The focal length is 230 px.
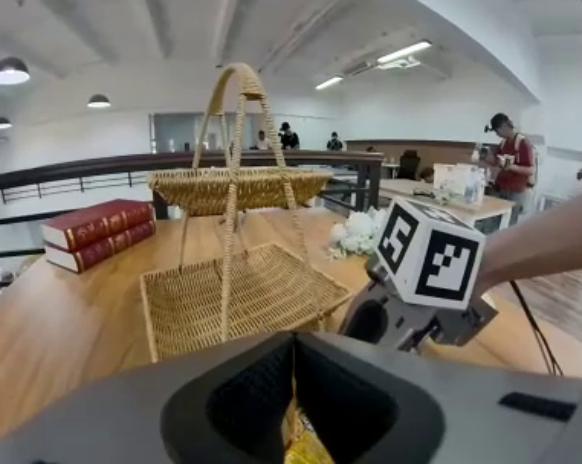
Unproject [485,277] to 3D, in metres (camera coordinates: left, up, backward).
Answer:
(-0.188, -0.045, -0.186)

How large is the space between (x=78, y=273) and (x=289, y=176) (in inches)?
20.82

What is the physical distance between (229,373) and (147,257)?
55.3 cm

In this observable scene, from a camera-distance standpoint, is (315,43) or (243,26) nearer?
(243,26)

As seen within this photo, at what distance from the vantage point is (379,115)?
510.9 centimetres

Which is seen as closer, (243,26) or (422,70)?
(243,26)

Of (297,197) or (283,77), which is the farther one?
(283,77)

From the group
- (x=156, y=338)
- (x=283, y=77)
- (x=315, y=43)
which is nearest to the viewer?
(x=156, y=338)

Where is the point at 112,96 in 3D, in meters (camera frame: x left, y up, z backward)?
(4.048, 3.037, -3.948)

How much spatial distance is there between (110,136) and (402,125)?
6.752m

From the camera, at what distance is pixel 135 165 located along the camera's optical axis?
89.3cm

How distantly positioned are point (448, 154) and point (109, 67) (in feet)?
24.705

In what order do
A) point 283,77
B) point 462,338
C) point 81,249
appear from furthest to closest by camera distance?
point 283,77 > point 81,249 > point 462,338

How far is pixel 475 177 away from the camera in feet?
4.004

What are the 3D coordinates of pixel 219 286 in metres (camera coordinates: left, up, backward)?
(0.123, -0.094, -0.383)

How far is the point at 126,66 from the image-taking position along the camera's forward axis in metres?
3.795

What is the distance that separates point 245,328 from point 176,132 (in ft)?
19.954

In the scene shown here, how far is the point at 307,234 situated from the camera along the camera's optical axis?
69.7 centimetres

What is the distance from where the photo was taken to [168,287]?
347 millimetres

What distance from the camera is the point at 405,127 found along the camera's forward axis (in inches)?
182.37

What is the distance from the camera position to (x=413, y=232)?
0.169 meters

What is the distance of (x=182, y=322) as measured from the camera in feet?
0.952

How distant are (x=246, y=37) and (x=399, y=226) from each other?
5.303 metres
